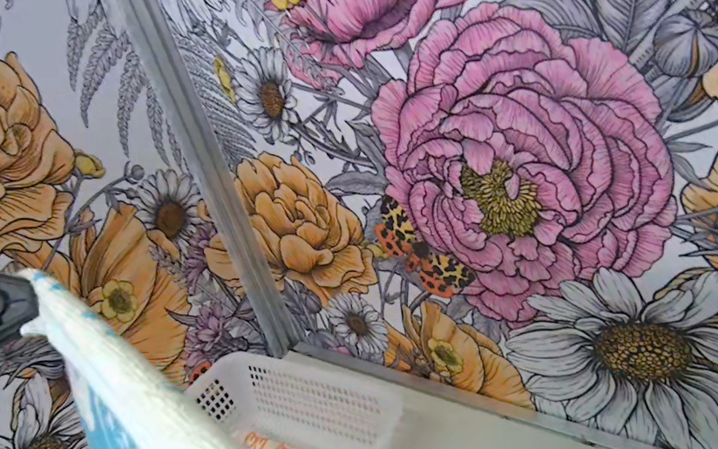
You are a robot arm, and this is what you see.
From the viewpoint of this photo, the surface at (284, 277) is 41 inches away.
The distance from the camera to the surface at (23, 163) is 30 inches.
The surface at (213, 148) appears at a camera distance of 37 inches.
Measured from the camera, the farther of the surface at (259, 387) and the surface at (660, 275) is the surface at (259, 387).
